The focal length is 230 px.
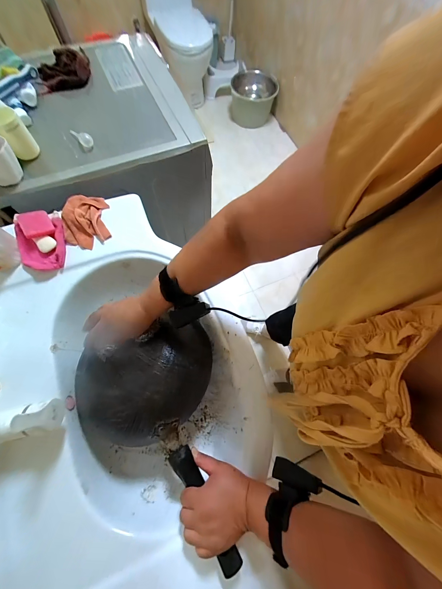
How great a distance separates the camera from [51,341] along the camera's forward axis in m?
0.486

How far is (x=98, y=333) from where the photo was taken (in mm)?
417

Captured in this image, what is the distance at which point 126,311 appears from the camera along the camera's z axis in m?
0.407

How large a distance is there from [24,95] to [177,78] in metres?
2.020

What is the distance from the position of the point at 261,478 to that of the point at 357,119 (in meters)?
0.493

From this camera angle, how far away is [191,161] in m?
0.681

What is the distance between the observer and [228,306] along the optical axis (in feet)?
4.247

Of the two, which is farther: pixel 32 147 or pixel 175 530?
pixel 32 147

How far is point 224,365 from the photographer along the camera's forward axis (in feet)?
1.615

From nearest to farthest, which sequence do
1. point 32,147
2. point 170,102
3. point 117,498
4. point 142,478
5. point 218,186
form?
1. point 117,498
2. point 142,478
3. point 32,147
4. point 170,102
5. point 218,186

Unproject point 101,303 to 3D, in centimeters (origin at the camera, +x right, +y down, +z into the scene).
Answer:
(-30.1, 2.2, 56.8)

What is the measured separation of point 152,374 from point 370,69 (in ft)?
1.437

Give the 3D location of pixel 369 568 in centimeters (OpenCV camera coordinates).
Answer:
(14.5, 26.7, 21.9)

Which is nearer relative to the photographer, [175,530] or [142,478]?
[175,530]

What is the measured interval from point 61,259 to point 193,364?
0.388 meters

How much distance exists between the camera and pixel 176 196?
0.790 metres

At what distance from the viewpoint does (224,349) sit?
0.484 m

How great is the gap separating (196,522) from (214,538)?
0.032 meters

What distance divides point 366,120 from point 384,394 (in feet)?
0.581

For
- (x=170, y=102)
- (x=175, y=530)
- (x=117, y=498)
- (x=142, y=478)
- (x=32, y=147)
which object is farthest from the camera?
(x=170, y=102)

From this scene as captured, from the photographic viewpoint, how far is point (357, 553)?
232mm

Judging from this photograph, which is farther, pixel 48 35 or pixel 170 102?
pixel 48 35

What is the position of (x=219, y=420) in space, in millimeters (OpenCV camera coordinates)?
(-4, 280, 499)
